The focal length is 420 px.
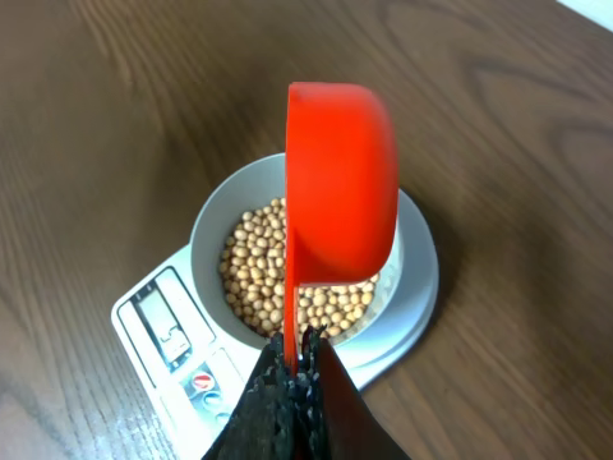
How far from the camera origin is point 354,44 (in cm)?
39.4

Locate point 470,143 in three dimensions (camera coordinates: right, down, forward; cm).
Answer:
(13.0, -6.9, 33.6)

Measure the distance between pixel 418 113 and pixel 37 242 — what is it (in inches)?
13.79

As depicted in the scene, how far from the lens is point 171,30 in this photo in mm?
437

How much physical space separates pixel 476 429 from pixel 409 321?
0.265 ft

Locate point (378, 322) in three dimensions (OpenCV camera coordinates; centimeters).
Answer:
(4.3, 5.6, 25.3)

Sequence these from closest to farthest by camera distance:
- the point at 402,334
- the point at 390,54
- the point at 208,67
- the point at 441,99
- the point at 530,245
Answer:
the point at 402,334, the point at 530,245, the point at 441,99, the point at 390,54, the point at 208,67

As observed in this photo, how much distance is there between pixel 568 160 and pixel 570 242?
0.219 ft

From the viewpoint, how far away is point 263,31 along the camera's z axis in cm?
41.7

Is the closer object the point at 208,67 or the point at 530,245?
the point at 530,245

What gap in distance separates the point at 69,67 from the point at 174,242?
0.26 m

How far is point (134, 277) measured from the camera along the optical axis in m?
0.33

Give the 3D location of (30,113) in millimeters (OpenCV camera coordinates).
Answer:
(-292, -123, 419)

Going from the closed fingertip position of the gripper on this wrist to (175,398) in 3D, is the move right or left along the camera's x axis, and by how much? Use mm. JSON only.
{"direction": "left", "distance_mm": 82}

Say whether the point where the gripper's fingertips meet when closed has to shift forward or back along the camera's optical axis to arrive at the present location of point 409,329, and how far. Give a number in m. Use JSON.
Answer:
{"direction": "forward", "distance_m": 0.156}

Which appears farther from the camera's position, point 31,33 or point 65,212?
point 31,33

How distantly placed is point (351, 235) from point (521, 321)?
224 millimetres

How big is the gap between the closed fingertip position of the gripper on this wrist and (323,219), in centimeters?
4.0

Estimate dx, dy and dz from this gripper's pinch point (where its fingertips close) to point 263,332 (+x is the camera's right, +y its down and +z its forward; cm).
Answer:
(-2.0, 2.6, 14.9)

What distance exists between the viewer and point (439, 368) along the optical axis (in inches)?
10.80

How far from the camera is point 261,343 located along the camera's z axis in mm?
227

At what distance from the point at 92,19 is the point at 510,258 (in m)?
0.50

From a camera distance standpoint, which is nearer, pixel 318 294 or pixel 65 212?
pixel 318 294

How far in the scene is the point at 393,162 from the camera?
0.366 ft

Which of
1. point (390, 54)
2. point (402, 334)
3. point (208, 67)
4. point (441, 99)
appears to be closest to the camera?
point (402, 334)

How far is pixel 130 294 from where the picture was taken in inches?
12.04

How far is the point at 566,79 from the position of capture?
34.7 centimetres
